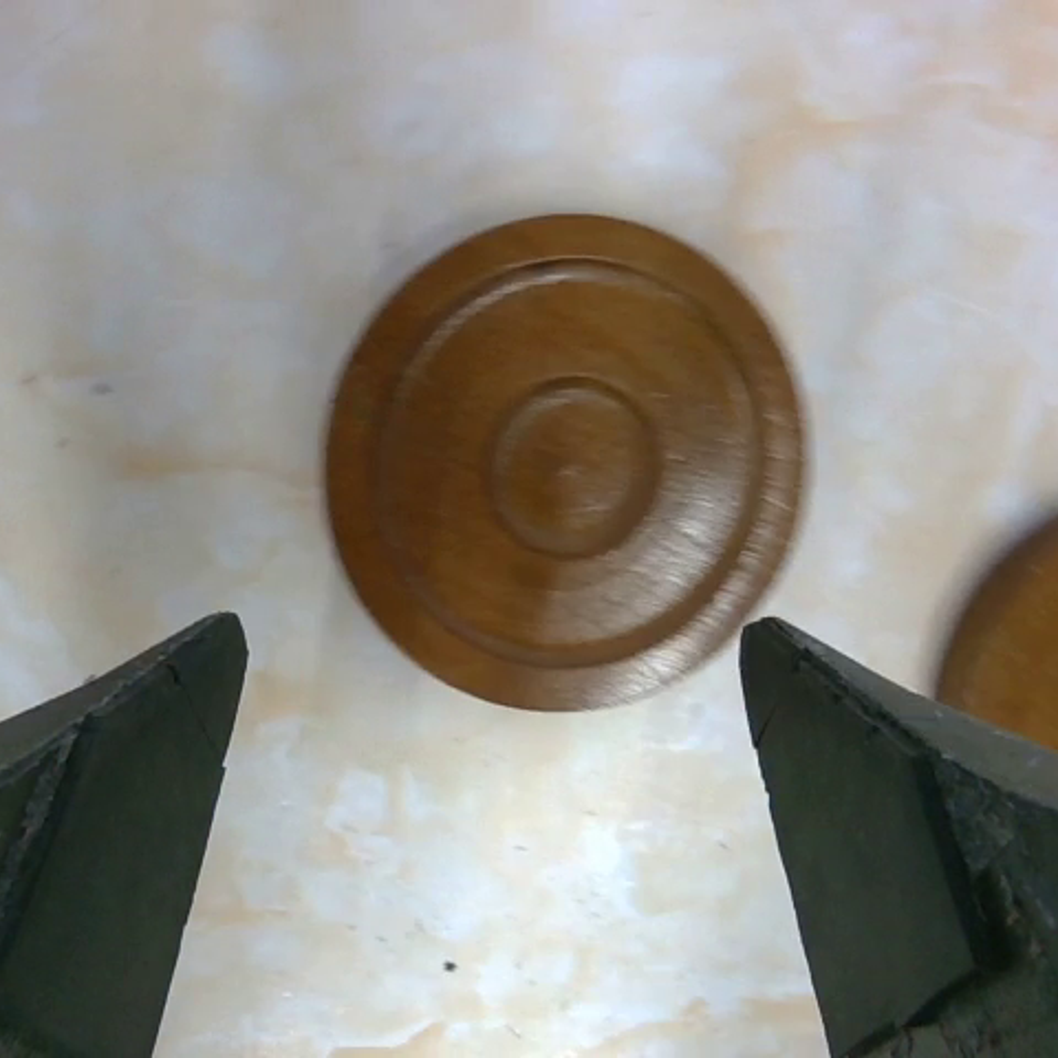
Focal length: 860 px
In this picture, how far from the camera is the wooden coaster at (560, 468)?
Roughly 19.0 cm
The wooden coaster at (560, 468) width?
Roughly 10.6 cm
